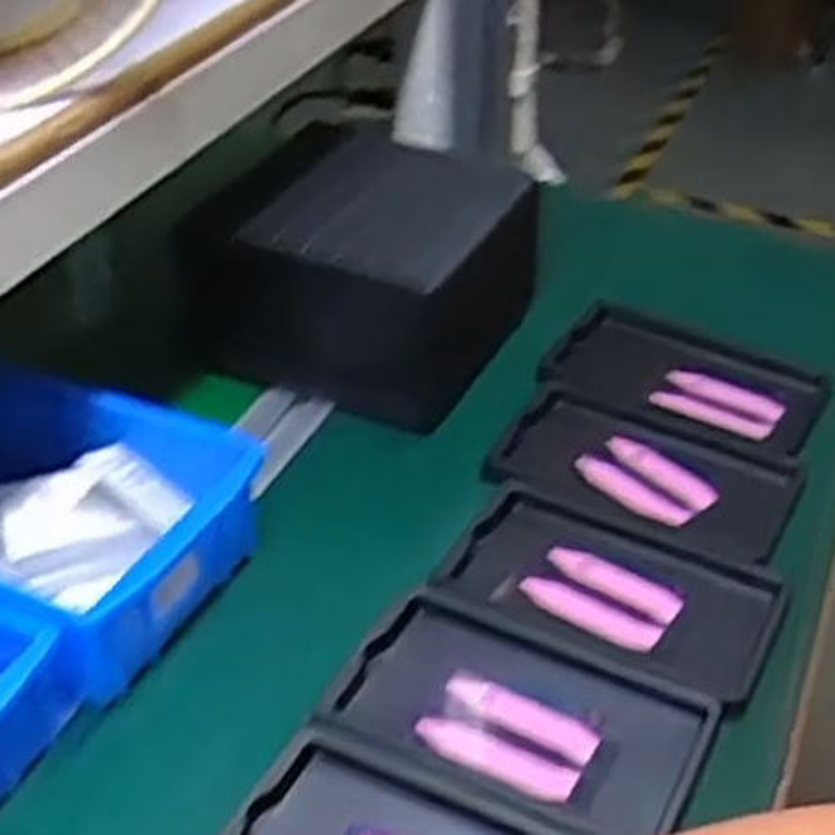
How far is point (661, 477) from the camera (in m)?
0.71
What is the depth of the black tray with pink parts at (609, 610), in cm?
64.9
